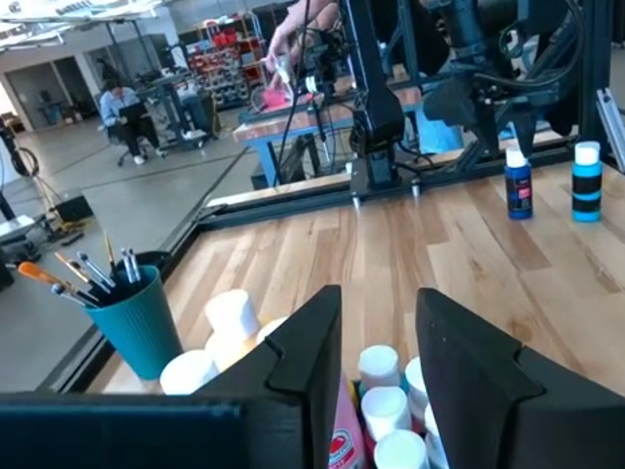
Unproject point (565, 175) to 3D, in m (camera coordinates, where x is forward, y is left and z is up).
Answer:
(0.671, -0.406, 0.095)

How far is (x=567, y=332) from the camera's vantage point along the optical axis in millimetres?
384

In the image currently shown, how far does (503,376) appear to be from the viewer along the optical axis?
0.062 meters

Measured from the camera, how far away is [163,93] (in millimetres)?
4855

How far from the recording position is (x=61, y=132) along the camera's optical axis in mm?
5293

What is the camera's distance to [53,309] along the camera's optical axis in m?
2.778

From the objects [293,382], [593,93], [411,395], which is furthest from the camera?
[593,93]

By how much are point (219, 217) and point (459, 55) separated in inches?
21.43

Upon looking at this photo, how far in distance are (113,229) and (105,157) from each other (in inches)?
91.74

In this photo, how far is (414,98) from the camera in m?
1.484

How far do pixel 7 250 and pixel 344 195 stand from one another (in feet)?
12.452

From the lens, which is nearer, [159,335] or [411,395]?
[411,395]

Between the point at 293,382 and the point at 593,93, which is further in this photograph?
the point at 593,93

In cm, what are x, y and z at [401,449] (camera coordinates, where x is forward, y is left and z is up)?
(21.5, -4.5, -10.9)

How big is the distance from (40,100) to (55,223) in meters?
1.909

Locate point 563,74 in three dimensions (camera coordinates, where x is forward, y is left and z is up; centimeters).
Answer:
(43.4, -26.1, 16.6)

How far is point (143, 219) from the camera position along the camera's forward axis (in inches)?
137.41

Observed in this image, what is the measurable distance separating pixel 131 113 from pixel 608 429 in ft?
17.352

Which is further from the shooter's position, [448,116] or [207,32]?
[207,32]

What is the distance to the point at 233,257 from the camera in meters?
0.727

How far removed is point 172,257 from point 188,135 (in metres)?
4.542

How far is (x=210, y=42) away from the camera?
190.20 inches

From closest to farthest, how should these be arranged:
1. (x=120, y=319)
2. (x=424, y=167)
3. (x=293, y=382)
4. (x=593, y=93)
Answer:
(x=293, y=382)
(x=120, y=319)
(x=593, y=93)
(x=424, y=167)
